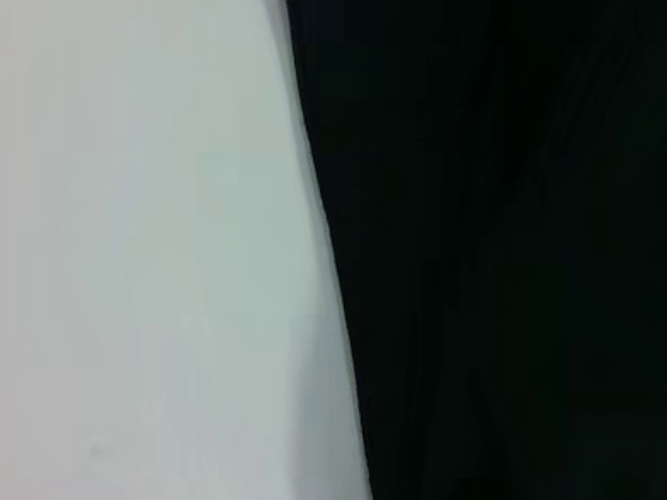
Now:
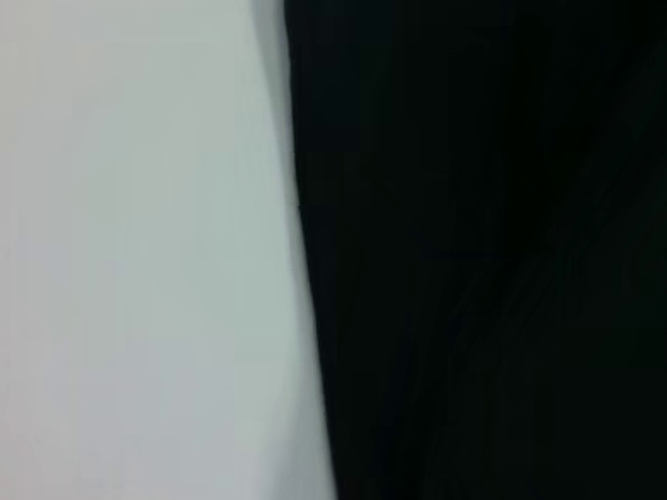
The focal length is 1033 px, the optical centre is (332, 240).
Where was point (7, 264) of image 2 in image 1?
[30, 176]
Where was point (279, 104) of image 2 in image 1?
[277, 22]
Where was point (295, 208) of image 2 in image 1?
[298, 119]
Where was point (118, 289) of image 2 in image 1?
[136, 198]
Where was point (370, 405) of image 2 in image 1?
[382, 298]
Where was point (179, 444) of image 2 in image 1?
[204, 339]
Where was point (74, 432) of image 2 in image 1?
[104, 330]
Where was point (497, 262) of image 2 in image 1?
[495, 163]
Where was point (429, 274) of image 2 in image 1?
[431, 176]
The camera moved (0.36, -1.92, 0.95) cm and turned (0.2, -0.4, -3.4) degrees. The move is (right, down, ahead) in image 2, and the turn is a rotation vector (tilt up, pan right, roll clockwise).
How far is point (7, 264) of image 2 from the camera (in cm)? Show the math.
Same point in image 1: (30, 176)
Lens distortion: small
Without the rotation = (30, 176) rotated by (-0.2, 0.4, 3.4) degrees = (42, 162)
Parallax in y = 162 - 264 = -102 px
Pixels from centre = 162 - 240 = -78 px
Depth = (focal length * move down - pixels from centre * move ahead) / parallax = (1033 * (-1.92) - (-78) * 0.95) / (-102) = (-1983.36 - (-74.1)) / (-102) = -1909.26 / (-102) = 18.7 cm
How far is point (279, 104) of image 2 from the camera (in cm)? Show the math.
Same point in image 1: (277, 22)
Lens distortion: small
Without the rotation = (277, 22) rotated by (-0.2, 0.4, 3.4) degrees = (297, 23)
Parallax in y = 23 - 104 = -81 px
Pixels from centre = 23 - 240 = -217 px
Depth = (focal length * move down - pixels from centre * move ahead) / parallax = (1033 * (-1.92) - (-217) * 0.95) / (-81) = (-1983.36 - (-206.15)) / (-81) = -1777.21 / (-81) = 21.9 cm
